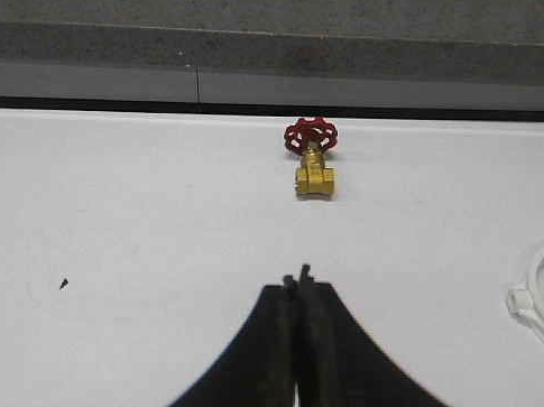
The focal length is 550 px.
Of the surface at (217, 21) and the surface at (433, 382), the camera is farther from the surface at (217, 21).
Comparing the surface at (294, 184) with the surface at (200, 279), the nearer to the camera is the surface at (200, 279).
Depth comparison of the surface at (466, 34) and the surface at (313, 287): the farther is the surface at (466, 34).
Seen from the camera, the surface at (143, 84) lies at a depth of 0.581 m.
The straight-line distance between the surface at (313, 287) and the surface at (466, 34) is 0.504 m.
